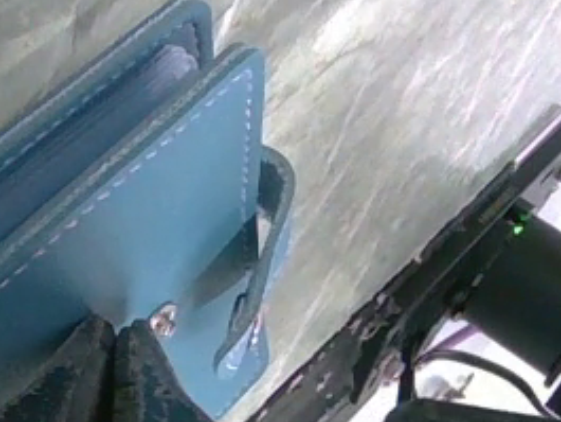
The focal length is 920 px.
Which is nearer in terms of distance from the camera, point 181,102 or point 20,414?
point 20,414

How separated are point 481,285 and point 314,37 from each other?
11.23 inches

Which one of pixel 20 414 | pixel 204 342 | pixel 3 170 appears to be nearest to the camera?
pixel 20 414

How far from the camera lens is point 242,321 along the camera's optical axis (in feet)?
0.557

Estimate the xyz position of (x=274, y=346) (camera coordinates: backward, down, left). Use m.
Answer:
(-0.304, 0.045, 0.003)

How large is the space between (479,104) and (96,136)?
228 millimetres

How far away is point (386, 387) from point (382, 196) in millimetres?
203

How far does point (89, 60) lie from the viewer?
0.131 metres

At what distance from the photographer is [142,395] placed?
4.11 inches

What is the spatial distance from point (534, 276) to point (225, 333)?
0.978ft

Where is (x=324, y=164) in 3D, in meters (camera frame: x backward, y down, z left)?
(-0.240, -0.012, -0.010)

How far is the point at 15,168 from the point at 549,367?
36.3 cm

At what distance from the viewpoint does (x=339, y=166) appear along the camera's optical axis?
251 mm

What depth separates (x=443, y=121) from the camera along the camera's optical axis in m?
0.313

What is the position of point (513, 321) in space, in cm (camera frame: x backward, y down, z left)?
(-44.6, 5.2, -10.7)

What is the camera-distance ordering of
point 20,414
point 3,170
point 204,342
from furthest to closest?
point 204,342 → point 3,170 → point 20,414

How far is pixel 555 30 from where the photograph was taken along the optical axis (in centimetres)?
36.8

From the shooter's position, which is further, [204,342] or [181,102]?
[204,342]

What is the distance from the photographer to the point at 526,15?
1.052ft

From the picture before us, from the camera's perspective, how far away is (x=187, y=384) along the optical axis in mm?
172

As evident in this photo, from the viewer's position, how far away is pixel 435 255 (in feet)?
1.372

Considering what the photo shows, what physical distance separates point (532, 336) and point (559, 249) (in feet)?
0.145

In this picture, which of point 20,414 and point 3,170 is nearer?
point 20,414
